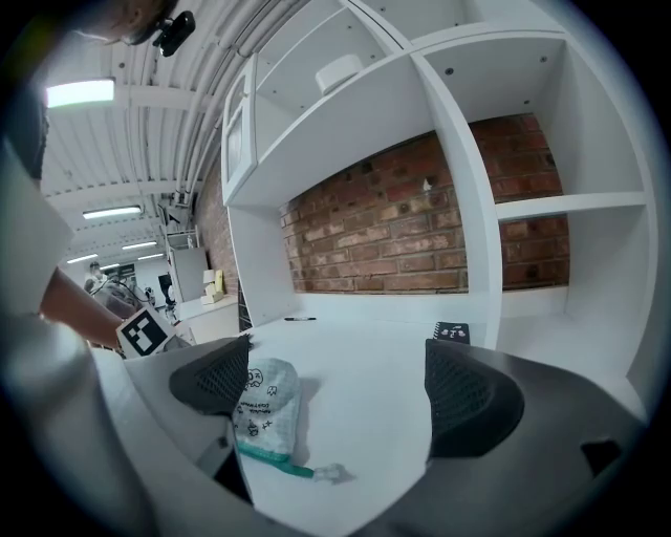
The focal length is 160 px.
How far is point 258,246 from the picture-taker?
2.105 feet

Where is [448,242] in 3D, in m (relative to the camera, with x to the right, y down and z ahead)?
(0.329, -0.069, 0.404)

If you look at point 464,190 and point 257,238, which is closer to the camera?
point 464,190

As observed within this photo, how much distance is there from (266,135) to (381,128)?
1.098ft

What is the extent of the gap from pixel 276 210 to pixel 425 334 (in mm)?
770

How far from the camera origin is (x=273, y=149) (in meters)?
0.315

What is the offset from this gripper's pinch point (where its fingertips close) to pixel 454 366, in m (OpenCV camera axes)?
(0.063, -0.006, -0.050)

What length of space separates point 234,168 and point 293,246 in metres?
0.459

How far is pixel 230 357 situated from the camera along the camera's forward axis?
0.197 feet

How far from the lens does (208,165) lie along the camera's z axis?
1.666 meters

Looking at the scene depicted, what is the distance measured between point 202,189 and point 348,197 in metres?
2.913

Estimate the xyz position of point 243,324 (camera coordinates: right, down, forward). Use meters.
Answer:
(-0.745, 0.475, 1.147)

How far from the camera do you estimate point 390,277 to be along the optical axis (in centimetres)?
53.2

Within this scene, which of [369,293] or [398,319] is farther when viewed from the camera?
[369,293]

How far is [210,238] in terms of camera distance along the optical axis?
197.9cm

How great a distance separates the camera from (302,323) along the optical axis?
1.880 feet

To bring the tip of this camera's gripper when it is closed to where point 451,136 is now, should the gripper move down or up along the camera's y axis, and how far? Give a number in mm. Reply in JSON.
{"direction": "up", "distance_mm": 238}

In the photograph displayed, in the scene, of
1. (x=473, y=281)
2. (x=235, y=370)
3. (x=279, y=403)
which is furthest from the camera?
(x=473, y=281)

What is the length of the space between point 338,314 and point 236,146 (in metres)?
0.730

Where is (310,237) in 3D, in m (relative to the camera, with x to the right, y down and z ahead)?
(-0.114, -0.134, 0.725)

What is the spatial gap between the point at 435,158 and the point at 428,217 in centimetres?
18.1

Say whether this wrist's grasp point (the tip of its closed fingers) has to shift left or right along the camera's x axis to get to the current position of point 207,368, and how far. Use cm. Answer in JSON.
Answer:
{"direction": "left", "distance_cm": 4.1}

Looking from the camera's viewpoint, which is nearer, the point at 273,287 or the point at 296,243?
the point at 273,287

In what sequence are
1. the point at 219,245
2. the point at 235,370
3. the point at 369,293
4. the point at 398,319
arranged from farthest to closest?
the point at 219,245 → the point at 369,293 → the point at 398,319 → the point at 235,370

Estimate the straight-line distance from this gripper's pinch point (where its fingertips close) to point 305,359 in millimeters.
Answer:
305

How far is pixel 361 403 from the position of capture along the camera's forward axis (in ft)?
0.666

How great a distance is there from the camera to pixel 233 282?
158.9 cm
